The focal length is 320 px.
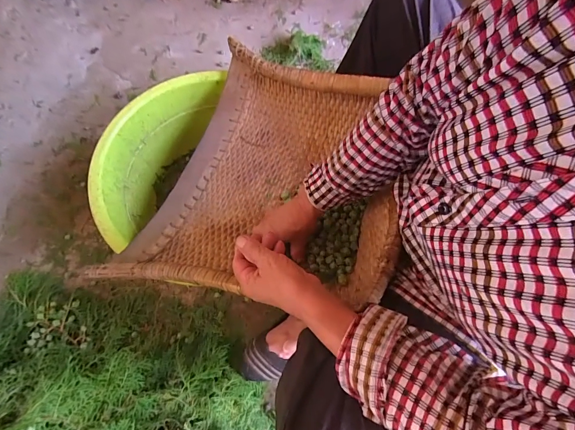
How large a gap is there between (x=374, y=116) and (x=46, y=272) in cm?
79.0

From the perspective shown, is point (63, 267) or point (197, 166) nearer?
point (197, 166)

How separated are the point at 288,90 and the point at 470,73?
0.408 metres

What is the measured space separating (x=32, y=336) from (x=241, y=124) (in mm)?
597

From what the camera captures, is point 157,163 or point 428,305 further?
point 157,163

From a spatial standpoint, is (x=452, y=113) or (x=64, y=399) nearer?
(x=452, y=113)

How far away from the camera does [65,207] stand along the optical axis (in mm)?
796

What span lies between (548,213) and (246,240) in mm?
272

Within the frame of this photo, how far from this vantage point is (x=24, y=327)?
0.655 meters

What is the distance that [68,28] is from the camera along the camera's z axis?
101.9cm

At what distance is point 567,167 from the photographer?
7.39 inches

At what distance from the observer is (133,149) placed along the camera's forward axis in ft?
2.254

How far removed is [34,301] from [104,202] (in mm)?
300

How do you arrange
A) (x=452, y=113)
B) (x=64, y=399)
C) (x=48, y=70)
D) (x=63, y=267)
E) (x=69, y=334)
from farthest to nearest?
(x=48, y=70) > (x=63, y=267) > (x=69, y=334) > (x=64, y=399) > (x=452, y=113)

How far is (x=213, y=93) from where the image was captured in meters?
0.698

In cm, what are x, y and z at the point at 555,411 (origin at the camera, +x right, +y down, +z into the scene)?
(16.8, 12.4, 19.8)

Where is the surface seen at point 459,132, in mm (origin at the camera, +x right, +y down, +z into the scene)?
(143, -69, 265)

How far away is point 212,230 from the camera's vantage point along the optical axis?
567 mm

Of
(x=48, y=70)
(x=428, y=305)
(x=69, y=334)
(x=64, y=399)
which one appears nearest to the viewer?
(x=428, y=305)

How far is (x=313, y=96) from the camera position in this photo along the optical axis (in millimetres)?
591

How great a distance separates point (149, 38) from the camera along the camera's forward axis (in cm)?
100.2

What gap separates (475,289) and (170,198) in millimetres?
515

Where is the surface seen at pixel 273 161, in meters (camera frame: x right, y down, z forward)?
(-0.028, -0.104, 0.618)
